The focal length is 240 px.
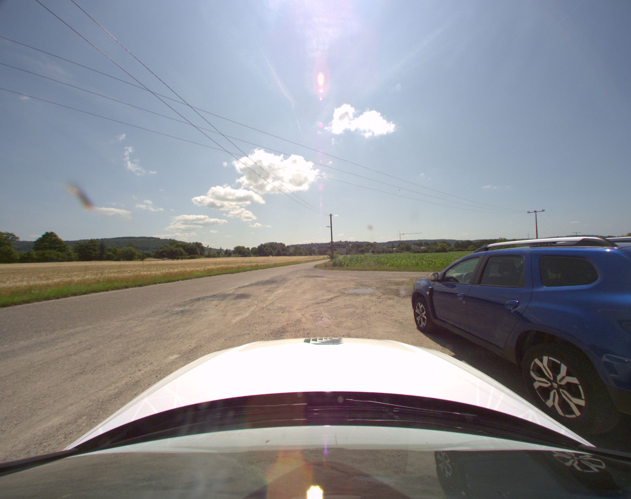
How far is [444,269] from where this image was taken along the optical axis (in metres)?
4.17

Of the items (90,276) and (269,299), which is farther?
(90,276)

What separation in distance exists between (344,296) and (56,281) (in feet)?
39.2

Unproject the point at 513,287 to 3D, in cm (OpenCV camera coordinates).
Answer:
(215, 43, 263)

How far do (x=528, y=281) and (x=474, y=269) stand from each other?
88 centimetres

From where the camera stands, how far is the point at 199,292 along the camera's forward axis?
9.79 metres

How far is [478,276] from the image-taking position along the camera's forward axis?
3.31 metres

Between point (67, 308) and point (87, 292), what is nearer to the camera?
point (67, 308)

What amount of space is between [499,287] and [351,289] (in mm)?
7654

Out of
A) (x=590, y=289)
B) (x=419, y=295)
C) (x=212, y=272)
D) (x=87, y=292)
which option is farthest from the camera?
(x=212, y=272)

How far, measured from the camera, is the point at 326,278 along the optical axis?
47.5ft

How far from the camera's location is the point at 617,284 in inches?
71.2

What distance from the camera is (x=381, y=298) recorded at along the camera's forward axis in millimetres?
7889

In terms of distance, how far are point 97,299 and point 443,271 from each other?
1090 centimetres

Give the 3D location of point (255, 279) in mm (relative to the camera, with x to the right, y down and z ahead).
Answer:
(-4082, 1951, 14968)

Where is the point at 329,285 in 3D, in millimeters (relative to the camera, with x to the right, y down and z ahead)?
(481, 1793, 11483)

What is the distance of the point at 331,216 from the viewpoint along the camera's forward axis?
4124cm

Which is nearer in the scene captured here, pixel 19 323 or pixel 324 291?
pixel 19 323

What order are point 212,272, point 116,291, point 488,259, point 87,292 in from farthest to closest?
point 212,272
point 116,291
point 87,292
point 488,259

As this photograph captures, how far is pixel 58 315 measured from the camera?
238 inches

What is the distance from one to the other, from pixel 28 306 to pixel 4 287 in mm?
2776

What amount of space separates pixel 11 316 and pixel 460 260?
34.2 feet

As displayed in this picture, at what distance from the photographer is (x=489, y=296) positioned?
2.92 meters
